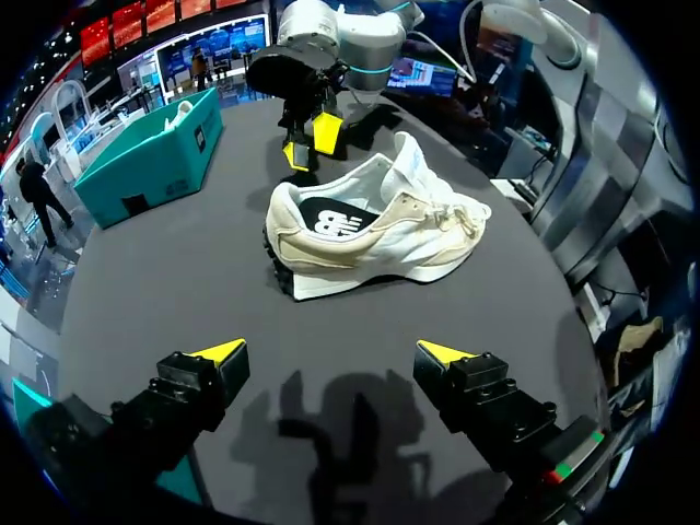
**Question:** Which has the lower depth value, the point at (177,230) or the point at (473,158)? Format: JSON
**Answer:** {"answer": "point at (177,230)"}

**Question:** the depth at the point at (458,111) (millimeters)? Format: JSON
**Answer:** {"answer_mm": 2799}

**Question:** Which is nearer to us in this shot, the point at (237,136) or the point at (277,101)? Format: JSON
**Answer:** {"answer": "point at (237,136)"}

